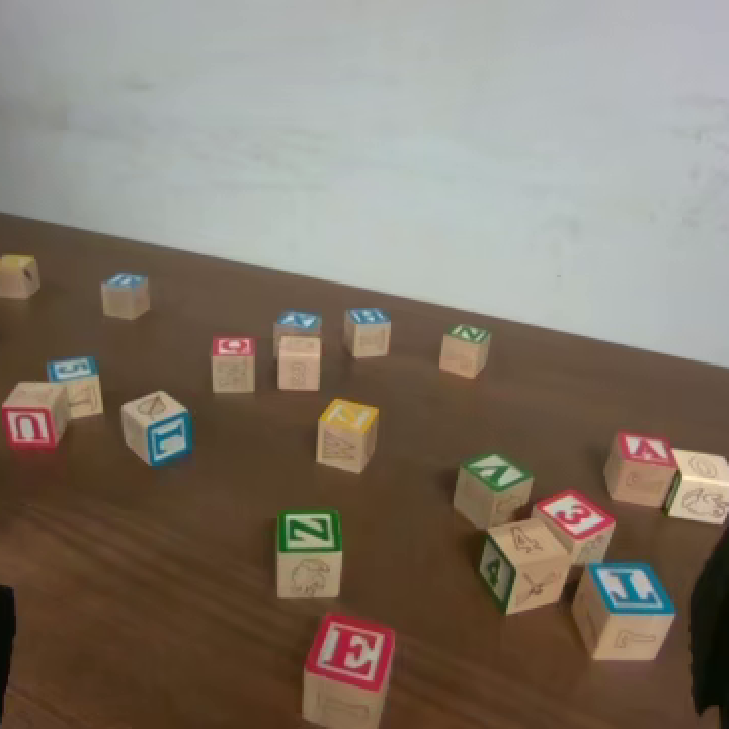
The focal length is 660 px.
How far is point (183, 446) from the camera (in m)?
0.41
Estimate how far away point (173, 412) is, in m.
0.40
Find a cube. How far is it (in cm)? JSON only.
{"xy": [624, 614], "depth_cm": 28.3}
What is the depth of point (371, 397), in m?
0.49
